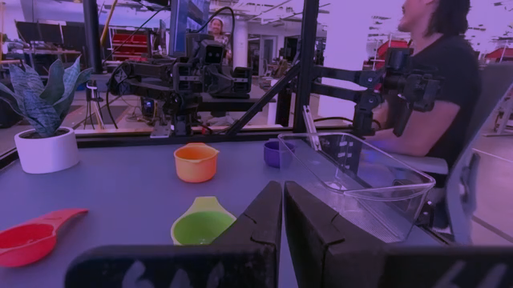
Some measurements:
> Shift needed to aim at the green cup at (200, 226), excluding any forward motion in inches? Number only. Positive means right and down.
-3, 6
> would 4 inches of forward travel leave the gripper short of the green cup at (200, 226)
yes
